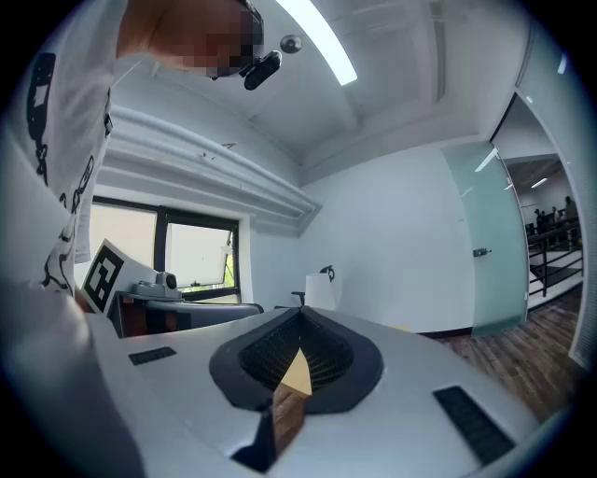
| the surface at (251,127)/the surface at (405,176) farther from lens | surface at (251,127) |
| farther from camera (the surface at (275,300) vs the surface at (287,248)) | surface at (287,248) |
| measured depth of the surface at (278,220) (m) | 2.16 |
